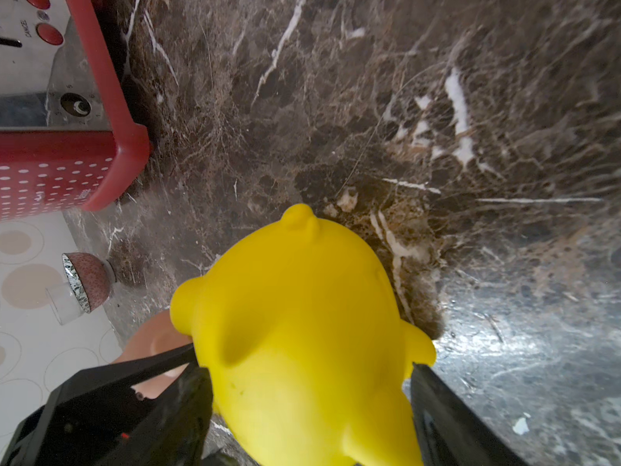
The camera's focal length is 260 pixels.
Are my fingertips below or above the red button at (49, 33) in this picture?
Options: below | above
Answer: below
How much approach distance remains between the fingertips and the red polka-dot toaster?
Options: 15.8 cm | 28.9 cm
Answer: 15.8 cm
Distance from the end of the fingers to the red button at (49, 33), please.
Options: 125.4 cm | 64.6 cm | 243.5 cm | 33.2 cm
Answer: 33.2 cm
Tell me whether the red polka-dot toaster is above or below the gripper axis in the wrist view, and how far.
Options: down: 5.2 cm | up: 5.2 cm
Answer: up: 5.2 cm
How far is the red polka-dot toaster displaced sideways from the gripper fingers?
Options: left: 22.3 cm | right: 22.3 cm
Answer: left: 22.3 cm
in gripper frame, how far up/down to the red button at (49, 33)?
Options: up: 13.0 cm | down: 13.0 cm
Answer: up: 13.0 cm
